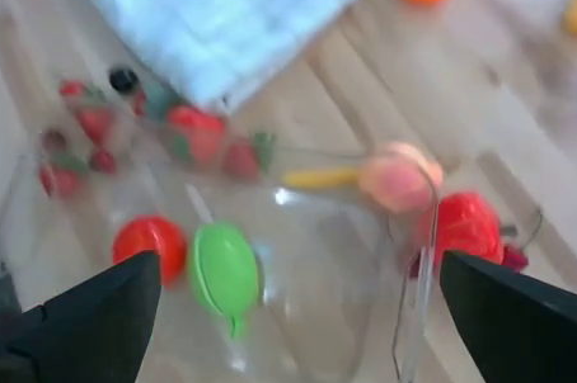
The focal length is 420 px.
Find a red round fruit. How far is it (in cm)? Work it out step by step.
Position in the image: (150, 232)
Edge pixels: (119, 232), (184, 260)
Apparent size = sqrt((184 - 119)^2 + (260 - 232)^2) = 71 px
Real size: about 5.2 cm
Depth = focal length * real size / apparent size = 420 * 5.2 / 71 = 30.8 cm
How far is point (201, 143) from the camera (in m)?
0.335
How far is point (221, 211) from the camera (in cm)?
34.9
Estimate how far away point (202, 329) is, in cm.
32.8
